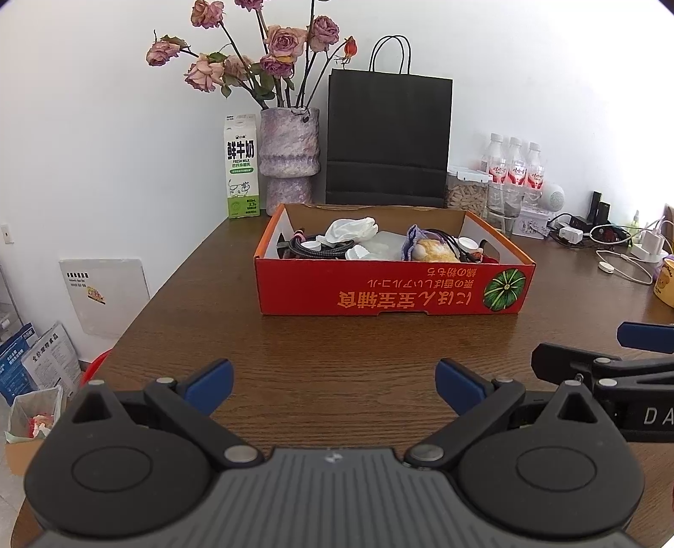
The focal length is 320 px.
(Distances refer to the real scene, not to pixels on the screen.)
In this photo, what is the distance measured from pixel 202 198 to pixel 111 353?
22.82 inches

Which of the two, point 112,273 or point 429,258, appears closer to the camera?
point 429,258

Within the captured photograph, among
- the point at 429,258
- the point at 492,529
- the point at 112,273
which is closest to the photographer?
the point at 492,529

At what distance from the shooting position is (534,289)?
0.43 m

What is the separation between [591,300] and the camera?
1.301ft

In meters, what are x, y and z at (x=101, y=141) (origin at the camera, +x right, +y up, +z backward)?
(-0.683, 0.392, -0.677)

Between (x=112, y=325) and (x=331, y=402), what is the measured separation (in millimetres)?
1097

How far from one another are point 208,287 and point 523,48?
91.3 cm

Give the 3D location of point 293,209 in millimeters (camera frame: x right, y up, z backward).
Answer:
(-72, 108, -522)

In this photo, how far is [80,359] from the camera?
106.8 centimetres

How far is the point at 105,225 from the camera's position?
31.31 inches

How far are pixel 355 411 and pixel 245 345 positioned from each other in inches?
5.19

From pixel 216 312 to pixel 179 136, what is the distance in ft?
1.92

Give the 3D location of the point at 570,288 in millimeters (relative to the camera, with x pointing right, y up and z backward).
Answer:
(396, -22, -432)

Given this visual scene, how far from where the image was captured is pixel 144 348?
288 millimetres

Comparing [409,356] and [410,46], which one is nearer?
[409,356]

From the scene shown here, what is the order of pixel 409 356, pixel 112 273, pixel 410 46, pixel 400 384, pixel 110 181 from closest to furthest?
1. pixel 400 384
2. pixel 409 356
3. pixel 410 46
4. pixel 110 181
5. pixel 112 273

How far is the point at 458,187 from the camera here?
25.30 inches

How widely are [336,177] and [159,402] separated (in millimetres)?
612

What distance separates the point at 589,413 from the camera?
6.2 centimetres

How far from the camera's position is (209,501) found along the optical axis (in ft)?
0.14

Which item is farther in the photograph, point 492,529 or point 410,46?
point 410,46

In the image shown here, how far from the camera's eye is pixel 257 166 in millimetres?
653
